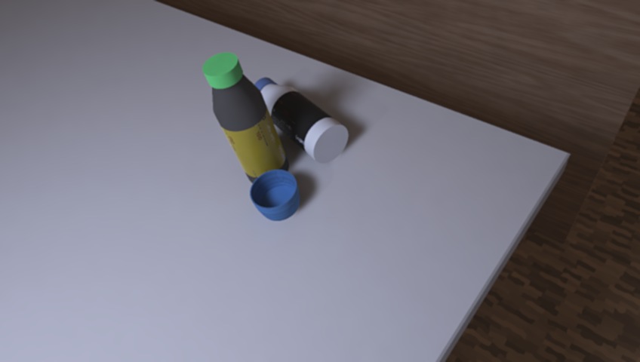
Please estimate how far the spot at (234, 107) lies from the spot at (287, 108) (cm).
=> 9.1
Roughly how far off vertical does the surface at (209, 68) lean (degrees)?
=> 90
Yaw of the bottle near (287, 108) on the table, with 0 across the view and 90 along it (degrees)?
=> 52
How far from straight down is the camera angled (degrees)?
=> 39
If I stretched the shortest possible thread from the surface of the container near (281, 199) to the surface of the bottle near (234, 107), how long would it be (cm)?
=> 0.4
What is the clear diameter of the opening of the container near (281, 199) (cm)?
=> 4.3
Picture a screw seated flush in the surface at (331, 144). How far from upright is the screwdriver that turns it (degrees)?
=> 90
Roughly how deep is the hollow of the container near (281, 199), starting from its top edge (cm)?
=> 2.2
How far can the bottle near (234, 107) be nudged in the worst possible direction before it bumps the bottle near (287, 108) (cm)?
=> 1.3
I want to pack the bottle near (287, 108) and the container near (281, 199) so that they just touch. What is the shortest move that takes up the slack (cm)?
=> 3.0
